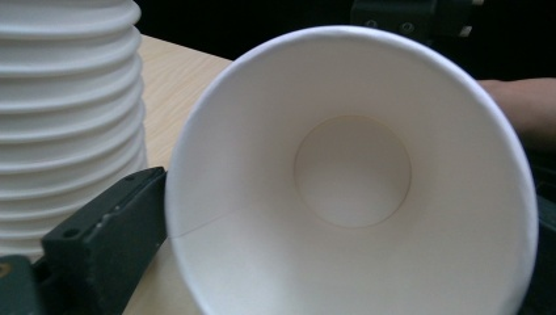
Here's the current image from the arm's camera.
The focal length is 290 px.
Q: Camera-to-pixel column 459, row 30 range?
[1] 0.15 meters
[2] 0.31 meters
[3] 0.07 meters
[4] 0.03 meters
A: [1] 0.15 meters
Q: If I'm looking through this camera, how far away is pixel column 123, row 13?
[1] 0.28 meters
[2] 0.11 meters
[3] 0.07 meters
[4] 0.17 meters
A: [2] 0.11 meters
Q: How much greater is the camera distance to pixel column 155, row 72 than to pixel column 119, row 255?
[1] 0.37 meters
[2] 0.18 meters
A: [1] 0.37 meters
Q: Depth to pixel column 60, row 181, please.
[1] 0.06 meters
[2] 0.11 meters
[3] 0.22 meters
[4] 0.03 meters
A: [2] 0.11 meters
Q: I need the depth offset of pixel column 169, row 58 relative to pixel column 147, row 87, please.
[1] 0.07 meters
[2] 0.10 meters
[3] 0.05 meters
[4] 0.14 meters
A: [2] 0.10 meters
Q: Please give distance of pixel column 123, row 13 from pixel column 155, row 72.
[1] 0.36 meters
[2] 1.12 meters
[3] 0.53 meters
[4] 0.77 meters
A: [1] 0.36 meters
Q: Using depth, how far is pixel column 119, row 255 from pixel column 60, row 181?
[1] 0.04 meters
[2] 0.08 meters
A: [2] 0.08 meters
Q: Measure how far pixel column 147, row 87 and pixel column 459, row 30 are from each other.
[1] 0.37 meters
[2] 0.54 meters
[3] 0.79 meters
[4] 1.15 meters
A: [1] 0.37 meters
